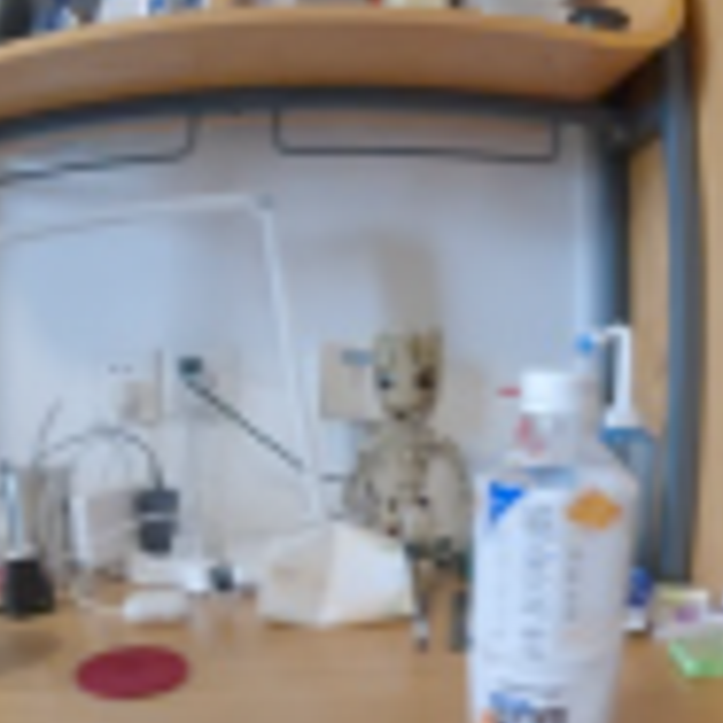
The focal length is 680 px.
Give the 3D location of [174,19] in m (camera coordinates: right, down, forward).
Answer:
(-0.159, -0.296, 0.504)

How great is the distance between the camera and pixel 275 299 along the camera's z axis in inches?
30.10

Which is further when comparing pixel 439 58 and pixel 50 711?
pixel 439 58

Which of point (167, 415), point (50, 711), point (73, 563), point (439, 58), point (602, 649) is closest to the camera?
point (602, 649)

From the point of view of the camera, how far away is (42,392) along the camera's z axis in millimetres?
753

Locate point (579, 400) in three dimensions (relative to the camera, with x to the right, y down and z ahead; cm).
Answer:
(7.8, 1.2, 23.7)

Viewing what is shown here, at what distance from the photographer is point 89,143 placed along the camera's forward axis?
2.464 feet

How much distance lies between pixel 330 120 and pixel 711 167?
0.41 meters

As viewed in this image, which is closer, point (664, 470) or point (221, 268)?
point (664, 470)

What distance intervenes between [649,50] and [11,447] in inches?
31.64

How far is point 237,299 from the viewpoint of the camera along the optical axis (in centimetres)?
76.3

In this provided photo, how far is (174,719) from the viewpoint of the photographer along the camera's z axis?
14.41 inches

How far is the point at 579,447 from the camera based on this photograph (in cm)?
23.4

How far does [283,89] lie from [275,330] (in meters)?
0.27

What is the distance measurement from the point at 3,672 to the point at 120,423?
0.36 metres

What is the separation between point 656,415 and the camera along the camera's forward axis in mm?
633

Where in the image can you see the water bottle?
(548, 602)

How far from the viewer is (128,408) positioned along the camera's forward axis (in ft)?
2.44
